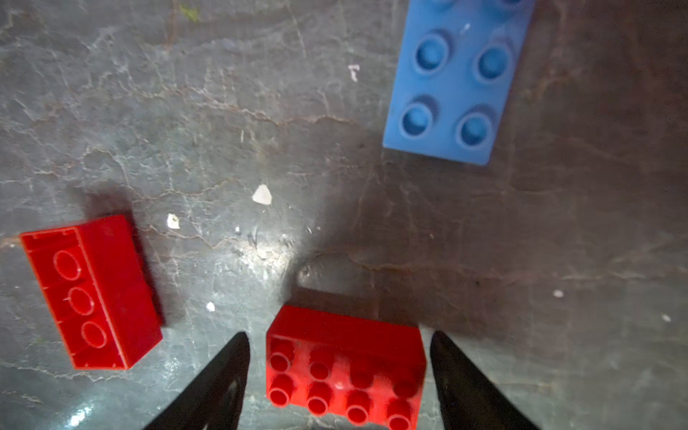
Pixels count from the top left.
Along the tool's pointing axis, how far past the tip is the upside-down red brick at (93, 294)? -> About 1.6 centimetres
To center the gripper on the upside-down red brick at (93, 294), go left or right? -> Left
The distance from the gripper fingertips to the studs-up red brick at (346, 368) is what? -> About 0.7 centimetres
